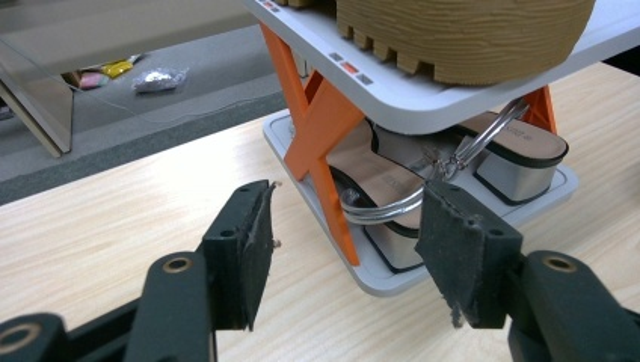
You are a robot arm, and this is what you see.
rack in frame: true
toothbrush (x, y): not in this picture
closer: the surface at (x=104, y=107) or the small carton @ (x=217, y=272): not in view
